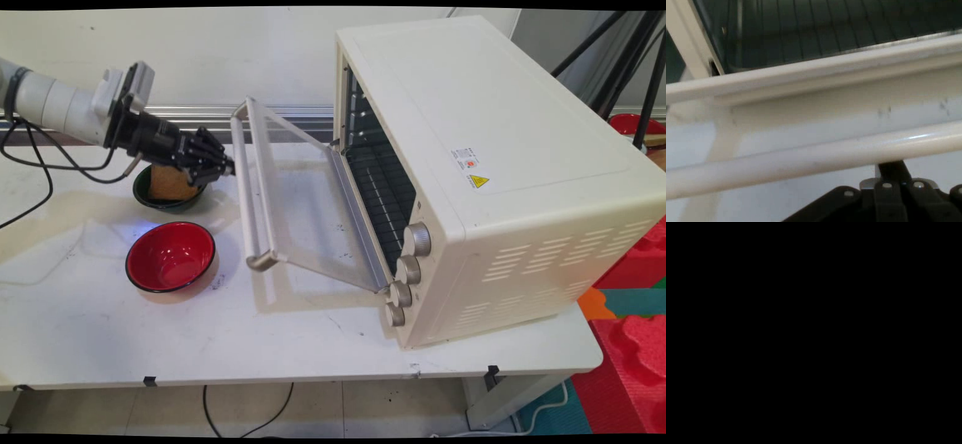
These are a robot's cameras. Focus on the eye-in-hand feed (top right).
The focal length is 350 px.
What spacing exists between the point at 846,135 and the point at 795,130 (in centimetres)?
6.4

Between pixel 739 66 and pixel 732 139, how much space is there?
92mm

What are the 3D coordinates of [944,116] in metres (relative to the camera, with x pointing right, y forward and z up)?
(0.150, 0.401, -0.006)

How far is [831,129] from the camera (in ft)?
1.370

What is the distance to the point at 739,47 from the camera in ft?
1.552

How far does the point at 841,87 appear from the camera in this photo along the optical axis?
1.510 ft

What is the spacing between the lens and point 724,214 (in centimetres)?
37.2

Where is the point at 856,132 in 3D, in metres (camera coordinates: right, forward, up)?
(0.049, 0.409, -0.025)

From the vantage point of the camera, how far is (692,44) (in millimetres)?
375

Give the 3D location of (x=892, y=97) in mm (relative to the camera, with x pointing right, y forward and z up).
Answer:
(97, 433, 17)

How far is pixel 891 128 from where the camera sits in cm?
40.2

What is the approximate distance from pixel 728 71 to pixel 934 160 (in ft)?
0.854

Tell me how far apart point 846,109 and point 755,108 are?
12.0 cm

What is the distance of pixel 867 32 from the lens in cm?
45.4

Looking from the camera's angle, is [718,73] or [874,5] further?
[874,5]

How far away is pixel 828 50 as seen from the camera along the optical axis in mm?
440

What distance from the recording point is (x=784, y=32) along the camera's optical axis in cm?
47.7

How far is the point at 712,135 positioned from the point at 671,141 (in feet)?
0.172

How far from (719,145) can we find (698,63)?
102 mm
